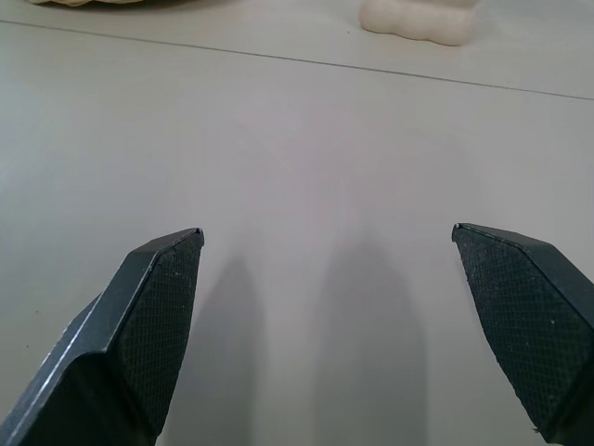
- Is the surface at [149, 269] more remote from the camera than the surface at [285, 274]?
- No
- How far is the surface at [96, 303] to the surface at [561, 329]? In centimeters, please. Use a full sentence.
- Taking depth into account, the surface at [96, 303] and the surface at [561, 329] are 8.0 cm apart.
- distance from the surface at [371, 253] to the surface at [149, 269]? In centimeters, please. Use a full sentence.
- Measured point to point, the surface at [371, 253] and the surface at [149, 269] are 7.9 cm apart.
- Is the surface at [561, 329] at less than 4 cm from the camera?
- No
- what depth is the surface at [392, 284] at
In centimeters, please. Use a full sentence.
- By my estimate, the surface at [392, 284] is 11.8 cm from the camera.
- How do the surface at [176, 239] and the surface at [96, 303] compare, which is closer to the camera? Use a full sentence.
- When the surface at [176, 239] and the surface at [96, 303] are compared by distance to the camera, the closer is the surface at [96, 303].
